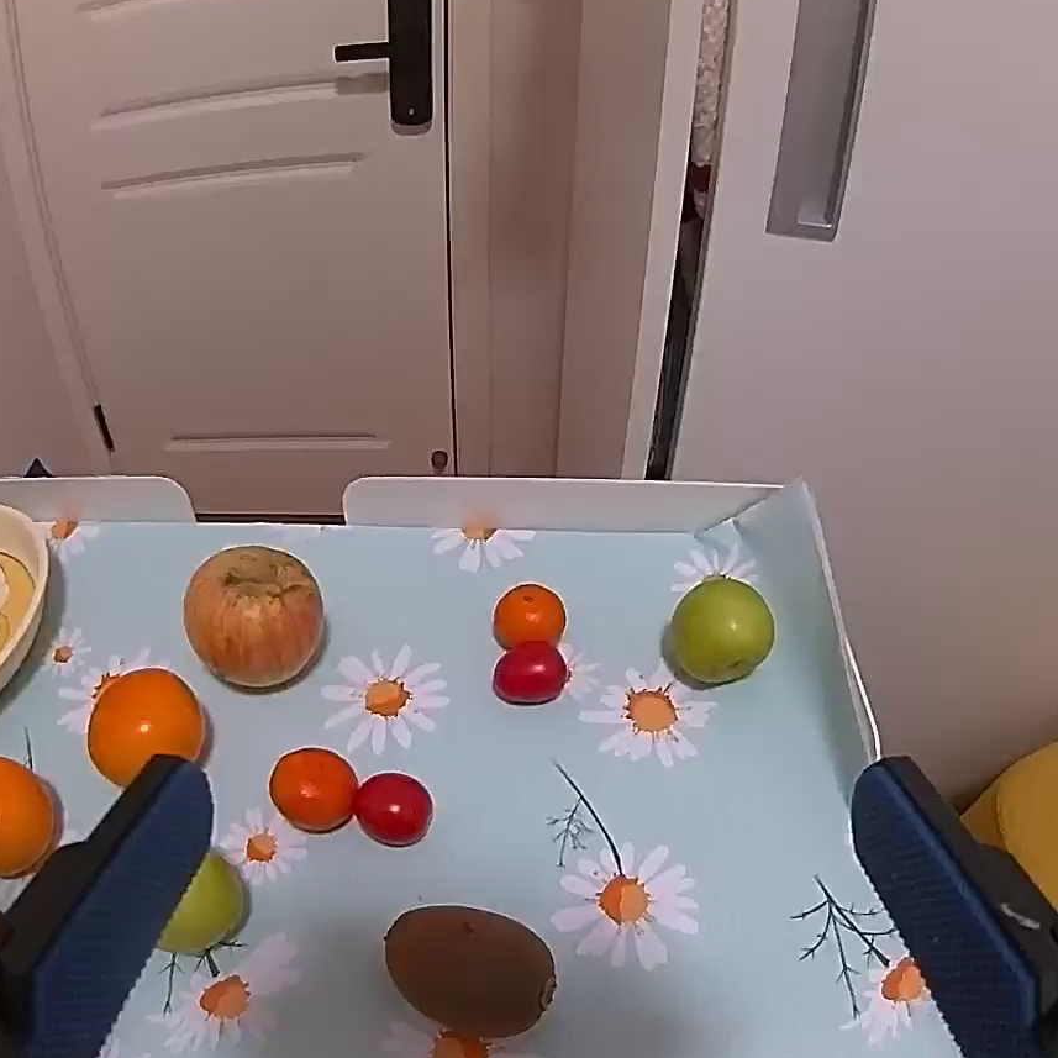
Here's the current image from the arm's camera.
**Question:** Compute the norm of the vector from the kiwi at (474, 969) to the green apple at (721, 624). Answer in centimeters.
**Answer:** Close to 19.8 centimeters.

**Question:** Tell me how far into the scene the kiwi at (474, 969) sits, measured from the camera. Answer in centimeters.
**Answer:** The kiwi at (474, 969) sits about 24.1 centimeters away.

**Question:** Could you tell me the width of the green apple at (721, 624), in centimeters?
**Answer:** About 5.5 centimeters across.

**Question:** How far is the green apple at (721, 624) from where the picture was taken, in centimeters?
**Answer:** The green apple at (721, 624) sits about 35.7 centimeters away.

